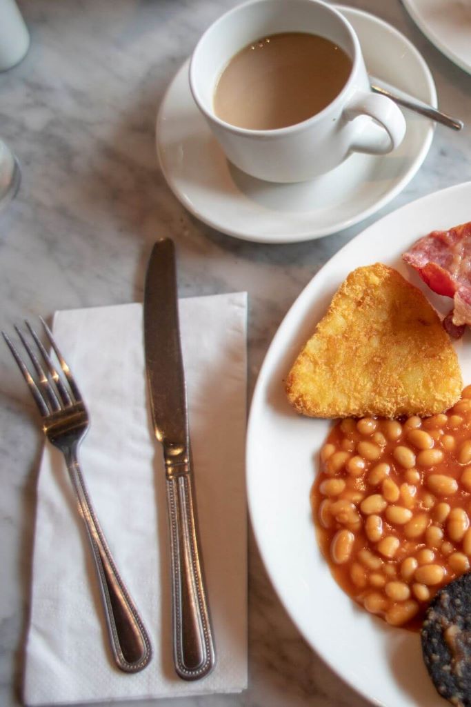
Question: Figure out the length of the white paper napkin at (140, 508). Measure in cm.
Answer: About 20.7 cm

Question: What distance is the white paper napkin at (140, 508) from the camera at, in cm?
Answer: About 46.2 cm

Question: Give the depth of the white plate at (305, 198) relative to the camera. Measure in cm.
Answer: About 48.1 cm

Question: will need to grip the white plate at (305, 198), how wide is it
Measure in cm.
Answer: About 14.7 cm

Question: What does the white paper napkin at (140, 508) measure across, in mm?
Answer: About 107 mm

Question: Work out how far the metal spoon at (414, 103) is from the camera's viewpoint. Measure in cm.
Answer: About 47.7 cm

